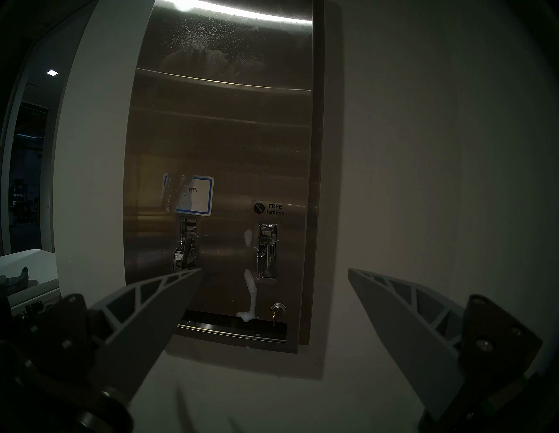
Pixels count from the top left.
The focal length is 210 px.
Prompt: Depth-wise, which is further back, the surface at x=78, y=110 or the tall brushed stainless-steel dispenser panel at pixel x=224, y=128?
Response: The surface at x=78, y=110.

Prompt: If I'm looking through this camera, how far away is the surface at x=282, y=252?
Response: 30.7 cm.

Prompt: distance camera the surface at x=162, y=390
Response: 40.9 cm.

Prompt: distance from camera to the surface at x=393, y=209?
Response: 34.0 cm.

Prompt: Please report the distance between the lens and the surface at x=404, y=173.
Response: 33.5 cm.

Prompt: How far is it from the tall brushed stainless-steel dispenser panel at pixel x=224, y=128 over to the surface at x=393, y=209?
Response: 29.7 cm.

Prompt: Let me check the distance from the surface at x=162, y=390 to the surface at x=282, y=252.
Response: 45.5 cm.

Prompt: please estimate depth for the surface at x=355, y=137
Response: 34.0 cm.

